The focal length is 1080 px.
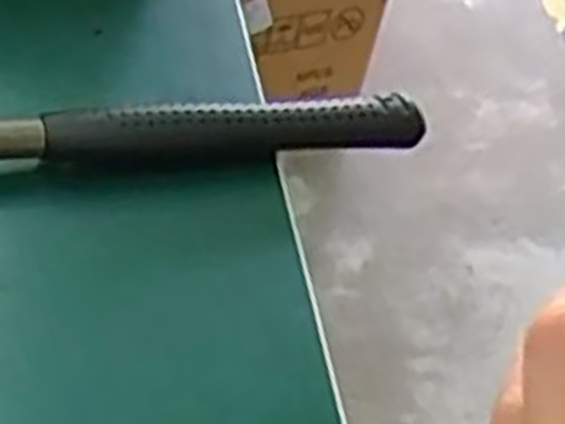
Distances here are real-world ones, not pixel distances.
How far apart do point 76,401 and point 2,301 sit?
0.042 meters

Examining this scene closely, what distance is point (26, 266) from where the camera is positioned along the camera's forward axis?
0.319m

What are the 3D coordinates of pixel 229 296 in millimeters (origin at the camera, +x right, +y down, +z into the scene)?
(-16, 26, 328)

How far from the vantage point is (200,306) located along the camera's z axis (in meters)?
0.322

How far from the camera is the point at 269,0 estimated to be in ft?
4.447

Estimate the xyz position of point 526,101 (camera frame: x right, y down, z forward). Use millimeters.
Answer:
(369, -167, 1766)

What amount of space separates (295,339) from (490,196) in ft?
4.197

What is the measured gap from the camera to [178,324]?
12.42 inches

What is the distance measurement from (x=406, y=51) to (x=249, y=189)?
1406mm

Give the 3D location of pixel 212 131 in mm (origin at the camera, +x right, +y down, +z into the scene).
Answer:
(-24, -27, 363)

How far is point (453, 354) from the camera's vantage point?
1.335m

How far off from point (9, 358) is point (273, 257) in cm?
9.2

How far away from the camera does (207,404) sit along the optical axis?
29.9 cm

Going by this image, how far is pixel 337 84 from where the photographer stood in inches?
59.97

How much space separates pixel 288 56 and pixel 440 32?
446 mm

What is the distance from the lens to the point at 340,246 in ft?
4.700

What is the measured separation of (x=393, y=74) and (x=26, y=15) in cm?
132.3

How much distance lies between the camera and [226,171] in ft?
1.206
